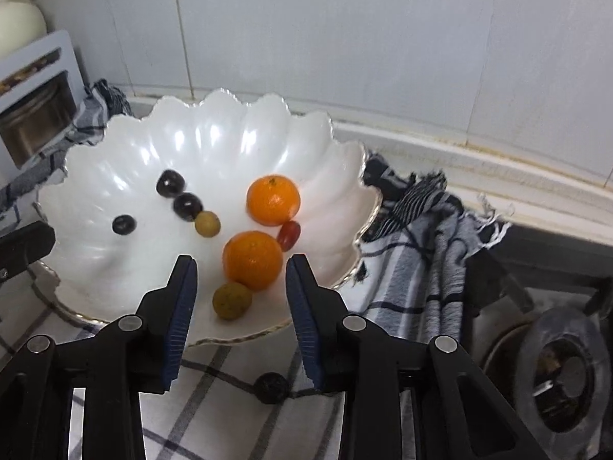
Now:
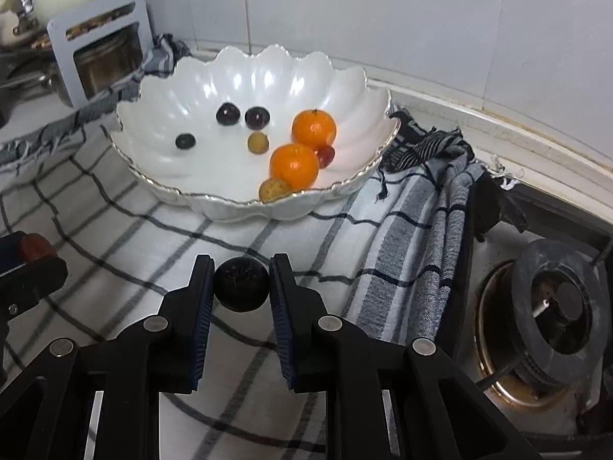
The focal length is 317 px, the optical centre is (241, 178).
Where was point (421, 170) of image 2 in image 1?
[405, 237]
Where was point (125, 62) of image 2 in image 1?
[57, 117]
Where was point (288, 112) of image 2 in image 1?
[240, 175]
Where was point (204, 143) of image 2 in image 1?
[146, 224]
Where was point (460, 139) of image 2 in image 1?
[448, 194]
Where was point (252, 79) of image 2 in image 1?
[196, 136]
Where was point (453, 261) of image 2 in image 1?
hidden
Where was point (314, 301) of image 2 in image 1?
on the gripper
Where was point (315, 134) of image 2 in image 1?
[275, 210]
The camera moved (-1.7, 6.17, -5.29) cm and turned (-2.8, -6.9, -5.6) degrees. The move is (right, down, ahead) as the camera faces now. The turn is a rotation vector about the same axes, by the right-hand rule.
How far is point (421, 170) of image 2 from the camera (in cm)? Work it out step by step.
In image 1: (405, 237)
Lens distortion: too large to triangulate
Estimated depth ≈ 28.0 cm
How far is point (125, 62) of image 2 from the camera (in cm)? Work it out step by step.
In image 1: (57, 117)
Lens distortion: too large to triangulate
Estimated depth ≈ 49.3 cm
